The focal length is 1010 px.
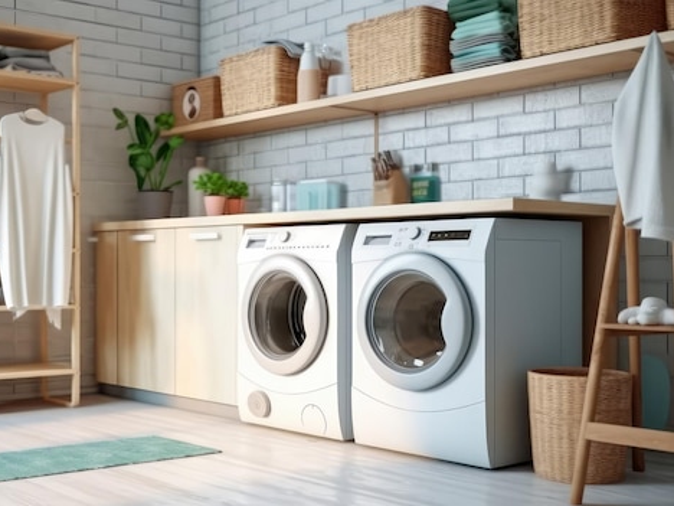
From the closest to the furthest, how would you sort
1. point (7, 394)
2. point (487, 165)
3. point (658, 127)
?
point (658, 127)
point (487, 165)
point (7, 394)

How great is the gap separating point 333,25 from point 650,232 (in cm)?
261

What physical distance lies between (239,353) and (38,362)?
1.41 metres

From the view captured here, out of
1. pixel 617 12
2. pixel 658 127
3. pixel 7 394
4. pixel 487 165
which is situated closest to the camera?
pixel 658 127

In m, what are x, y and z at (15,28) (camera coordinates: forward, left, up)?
(4.63, 1.49, 1.04)

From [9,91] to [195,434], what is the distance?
7.05ft

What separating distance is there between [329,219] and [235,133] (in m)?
1.70

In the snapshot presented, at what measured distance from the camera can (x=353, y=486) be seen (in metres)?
3.11

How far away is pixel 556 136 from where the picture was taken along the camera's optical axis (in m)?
4.02

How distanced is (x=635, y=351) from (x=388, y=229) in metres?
0.95

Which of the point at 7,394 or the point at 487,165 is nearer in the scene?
the point at 487,165

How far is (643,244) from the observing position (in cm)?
377

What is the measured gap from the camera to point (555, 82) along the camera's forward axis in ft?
13.2

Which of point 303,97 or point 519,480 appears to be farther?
point 303,97

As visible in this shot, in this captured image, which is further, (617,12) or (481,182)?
(481,182)

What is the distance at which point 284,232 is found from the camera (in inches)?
161

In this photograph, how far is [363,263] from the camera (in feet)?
12.3

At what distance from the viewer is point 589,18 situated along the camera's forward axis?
3575 mm

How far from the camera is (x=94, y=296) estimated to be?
17.6ft

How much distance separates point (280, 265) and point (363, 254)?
435 mm

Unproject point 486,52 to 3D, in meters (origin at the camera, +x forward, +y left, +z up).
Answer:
(3.94, -0.58, 0.77)

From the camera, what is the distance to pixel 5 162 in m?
4.53

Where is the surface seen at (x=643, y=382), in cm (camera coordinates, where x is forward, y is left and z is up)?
(372, -111, -47)
